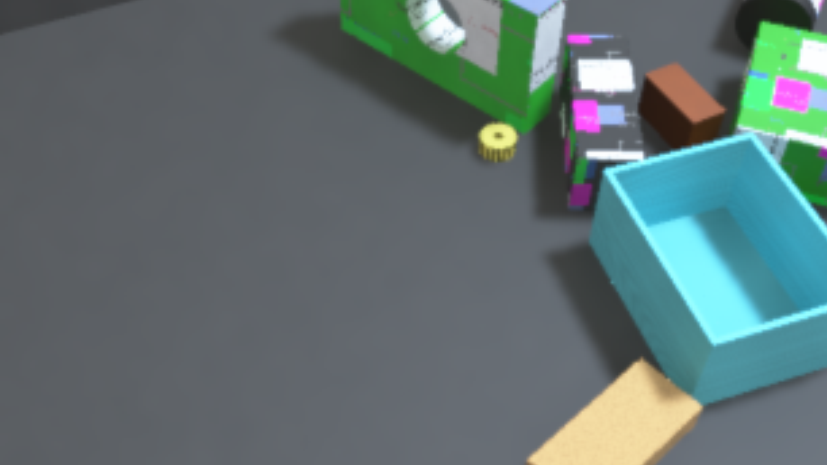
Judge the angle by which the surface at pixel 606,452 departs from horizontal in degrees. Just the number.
0

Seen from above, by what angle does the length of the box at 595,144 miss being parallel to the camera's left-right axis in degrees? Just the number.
88

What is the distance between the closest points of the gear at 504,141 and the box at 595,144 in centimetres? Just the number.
3.2

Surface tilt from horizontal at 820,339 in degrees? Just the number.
90

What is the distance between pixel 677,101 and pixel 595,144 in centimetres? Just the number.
8.3

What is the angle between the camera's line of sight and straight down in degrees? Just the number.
40

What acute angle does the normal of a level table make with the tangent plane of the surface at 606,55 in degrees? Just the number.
90

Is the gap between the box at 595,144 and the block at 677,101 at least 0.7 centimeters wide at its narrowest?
yes

